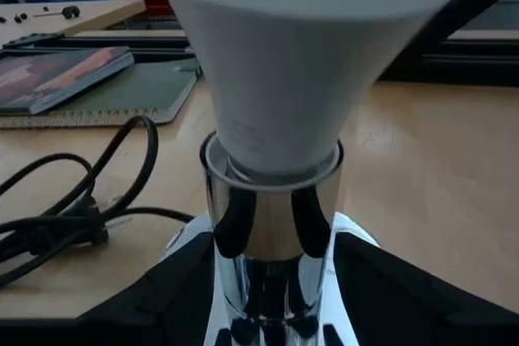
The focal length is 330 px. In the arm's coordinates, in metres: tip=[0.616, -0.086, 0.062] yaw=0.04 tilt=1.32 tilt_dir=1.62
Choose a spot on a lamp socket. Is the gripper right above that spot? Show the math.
Lamp socket: pixel (271, 236)
Spot straight below the gripper: (271, 325)
Gap right in the picture ≈ -0.003 m
Gap up in the picture ≈ -0.019 m (measured parallel to the ground, though from here the point appears above the landing spot)
Picture right, in the arm's axes = (cos(yaw), sin(yaw)) = (cos(0.04), sin(0.04)) = (0.999, 0.040)
Picture up, in the arm's axes = (-sin(yaw), cos(yaw)) = (-0.040, 0.999)
Move = gap right · picture right + gap up · picture up = -0.003 · (0.999, 0.040) + (-0.019) · (-0.040, 0.999) = (-0.002, -0.019) m
Target = tip + move = (0.616, -0.086) + (-0.002, -0.019) = (0.614, -0.105) m
Distance to move = √((-0.002)² + (-0.019)²) = 0.019 m
Lined up (within 0.02 m)? 0.019 < 0.02, so yes
